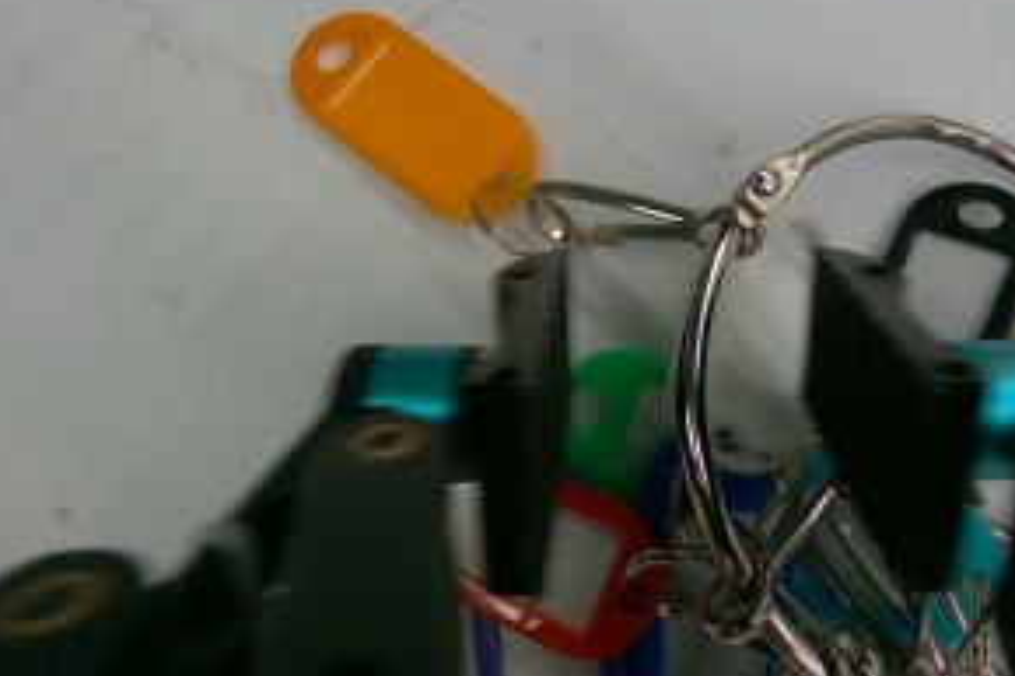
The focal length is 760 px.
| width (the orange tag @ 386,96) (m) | 0.021 |
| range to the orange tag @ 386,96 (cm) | 12.8 |
